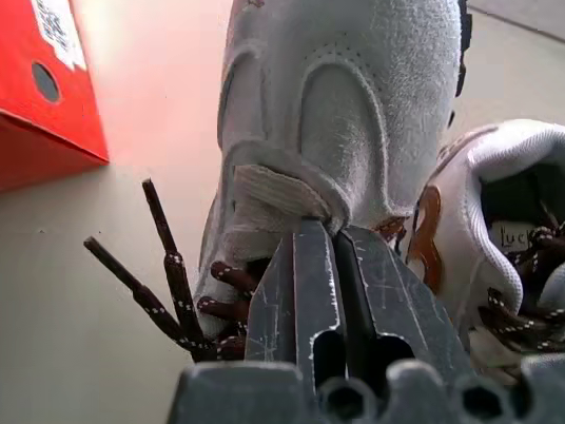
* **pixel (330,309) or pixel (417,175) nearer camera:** Pixel (330,309)
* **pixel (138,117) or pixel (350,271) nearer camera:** Pixel (350,271)
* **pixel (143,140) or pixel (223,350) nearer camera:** Pixel (223,350)
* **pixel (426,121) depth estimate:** 9.6 centimetres
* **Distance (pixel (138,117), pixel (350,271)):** 18.0 centimetres
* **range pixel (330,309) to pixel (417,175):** 5.3 centimetres
